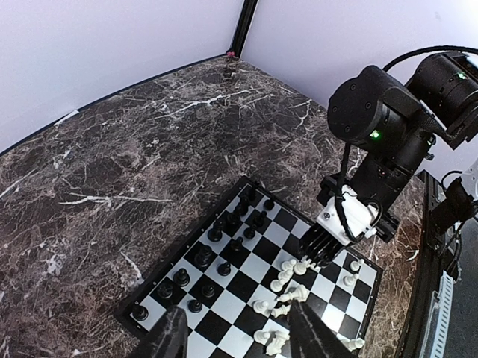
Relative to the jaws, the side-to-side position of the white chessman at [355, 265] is eighteen centimetres to the right.
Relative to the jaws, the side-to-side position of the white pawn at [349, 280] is sixteen centimetres to the right.
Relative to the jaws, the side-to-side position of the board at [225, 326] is one centimetre to the left.
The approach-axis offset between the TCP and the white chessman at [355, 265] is twenty centimetres.
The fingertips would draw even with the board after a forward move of eleven centimetres.
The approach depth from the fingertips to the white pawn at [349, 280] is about eighteen centimetres.
